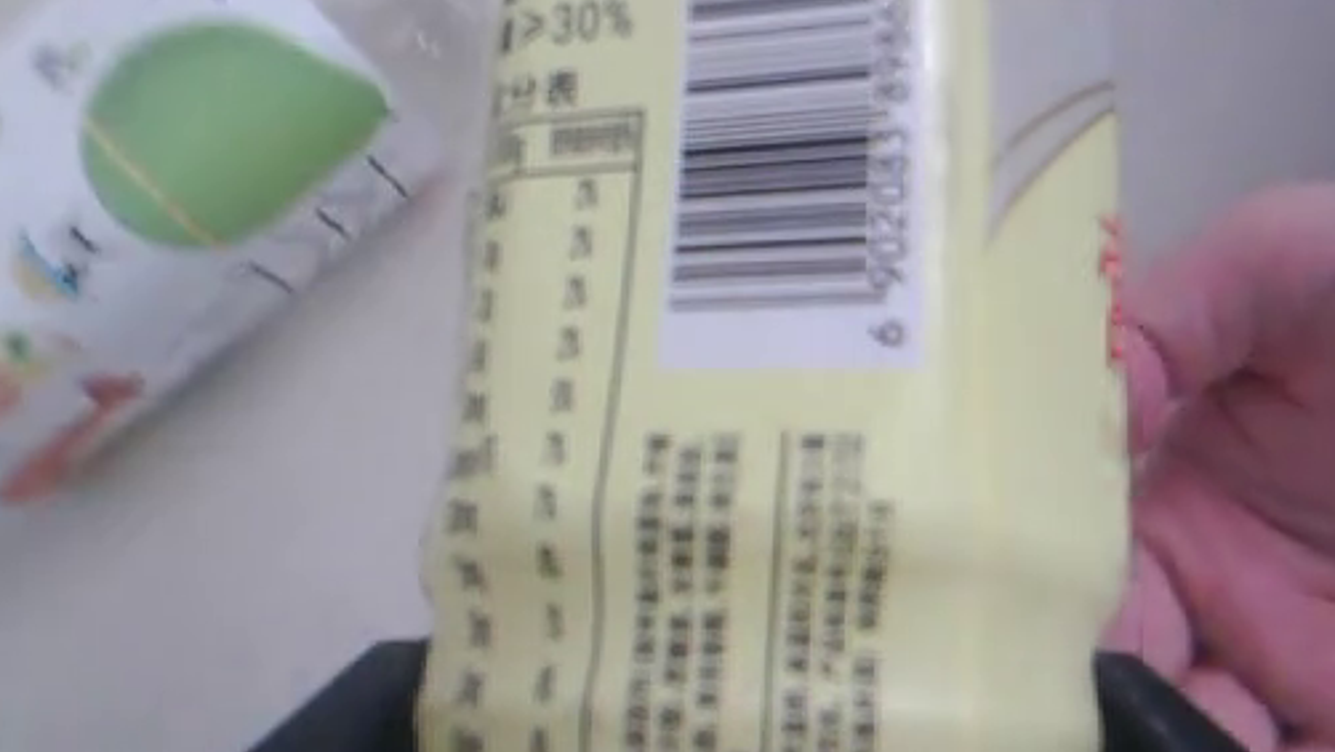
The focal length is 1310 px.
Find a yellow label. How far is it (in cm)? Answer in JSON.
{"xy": [760, 484], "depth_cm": 8.7}
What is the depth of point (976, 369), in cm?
9.0
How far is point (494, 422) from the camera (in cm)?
9.3
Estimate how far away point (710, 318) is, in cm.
9.0
